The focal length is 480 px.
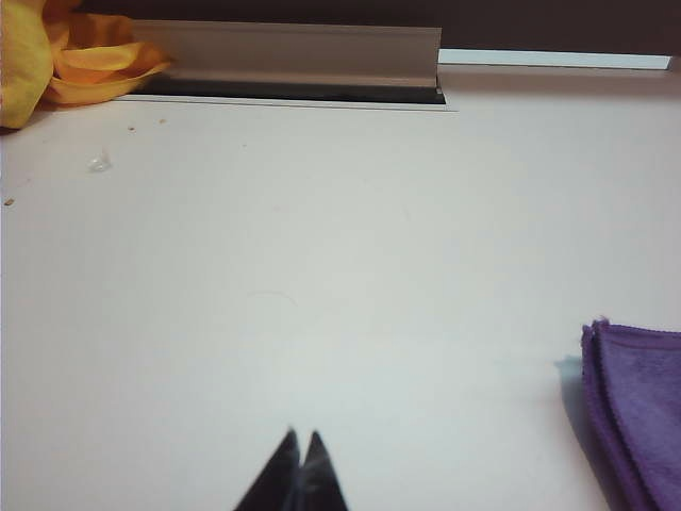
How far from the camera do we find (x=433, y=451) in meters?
0.21

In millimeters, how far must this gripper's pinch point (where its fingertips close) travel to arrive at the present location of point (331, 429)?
130

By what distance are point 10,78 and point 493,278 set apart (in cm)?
45.3

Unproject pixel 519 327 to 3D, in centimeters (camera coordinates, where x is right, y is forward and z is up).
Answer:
(9.5, 27.1, -3.9)

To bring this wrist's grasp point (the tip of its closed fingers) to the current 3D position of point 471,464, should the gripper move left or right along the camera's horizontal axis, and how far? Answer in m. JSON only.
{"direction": "right", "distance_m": 0.062}

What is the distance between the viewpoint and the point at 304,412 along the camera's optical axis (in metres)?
0.23

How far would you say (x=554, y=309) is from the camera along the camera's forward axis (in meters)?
0.28

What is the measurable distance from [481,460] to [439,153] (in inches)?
11.38

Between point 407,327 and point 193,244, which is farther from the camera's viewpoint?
point 193,244

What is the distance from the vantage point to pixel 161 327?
264 mm

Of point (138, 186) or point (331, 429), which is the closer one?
point (331, 429)

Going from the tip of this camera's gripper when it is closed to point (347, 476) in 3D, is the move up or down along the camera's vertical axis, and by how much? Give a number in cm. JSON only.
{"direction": "down", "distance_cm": 5.3}

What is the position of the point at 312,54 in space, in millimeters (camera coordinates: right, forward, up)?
(-45, 579, 241)

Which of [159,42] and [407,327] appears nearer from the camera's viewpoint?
[407,327]

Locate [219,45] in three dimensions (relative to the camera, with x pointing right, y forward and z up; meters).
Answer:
(-0.154, 0.576, 0.251)

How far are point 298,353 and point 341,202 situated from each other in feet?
0.49

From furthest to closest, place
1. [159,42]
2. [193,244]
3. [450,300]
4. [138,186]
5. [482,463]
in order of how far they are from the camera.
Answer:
1. [159,42]
2. [138,186]
3. [193,244]
4. [450,300]
5. [482,463]

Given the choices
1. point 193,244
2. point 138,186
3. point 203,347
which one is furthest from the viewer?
point 138,186

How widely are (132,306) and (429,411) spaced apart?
174mm

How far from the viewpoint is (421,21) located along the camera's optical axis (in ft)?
1.91

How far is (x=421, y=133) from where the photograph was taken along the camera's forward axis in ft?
1.53

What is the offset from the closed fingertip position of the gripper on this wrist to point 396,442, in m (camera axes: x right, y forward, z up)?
(0.030, 0.120, -0.044)

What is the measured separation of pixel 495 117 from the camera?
1.633 feet

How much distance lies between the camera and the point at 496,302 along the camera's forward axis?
285 mm

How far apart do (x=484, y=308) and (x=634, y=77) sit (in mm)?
491

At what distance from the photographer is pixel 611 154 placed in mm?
436

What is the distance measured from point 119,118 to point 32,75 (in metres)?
0.08
